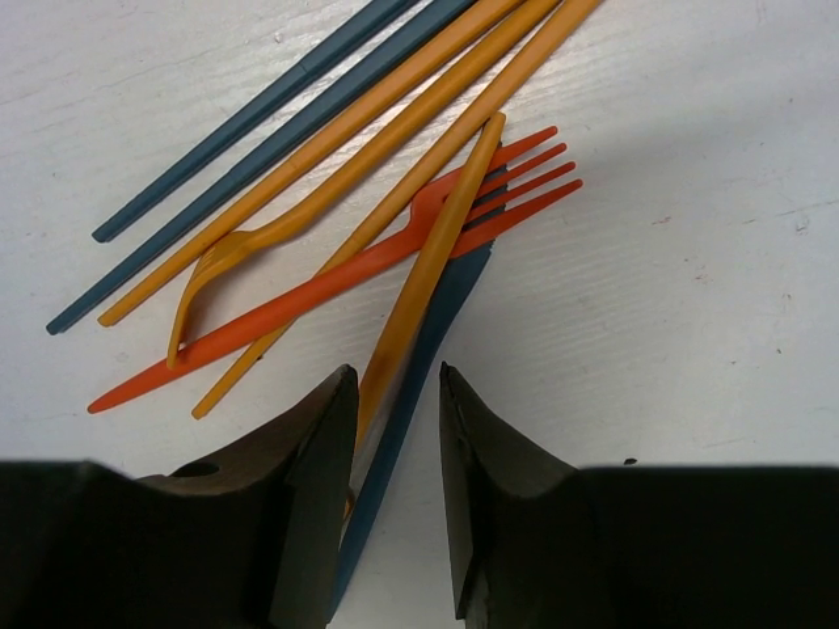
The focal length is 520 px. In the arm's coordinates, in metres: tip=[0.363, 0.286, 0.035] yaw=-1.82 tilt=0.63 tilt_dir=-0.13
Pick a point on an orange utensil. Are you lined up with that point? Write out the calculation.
Orange utensil: at (446, 223)
Going straight down, the gripper lands at: (403, 364)
Offset right in the image ≈ 0.013 m
Offset up in the image ≈ 0.043 m
Image right, in the arm's axes = (cos(yaw), sin(yaw)) = (cos(-1.82), sin(-1.82)) = (-0.247, -0.969)
Image up, in the arm's axes = (-sin(yaw), cos(yaw)) = (0.969, -0.247)
Move = offset right × image right + offset up × image up = 0.013 × (-0.247, -0.969) + 0.043 × (0.969, -0.247) = (0.038, -0.023) m
New position = tip + move = (0.363, 0.286) + (0.038, -0.023) = (0.401, 0.263) m
Length of the move = √(0.038² + (-0.023)²) = 0.044 m
Lined up (within 0.02 m)? 0.044 ≥ 0.02, so no
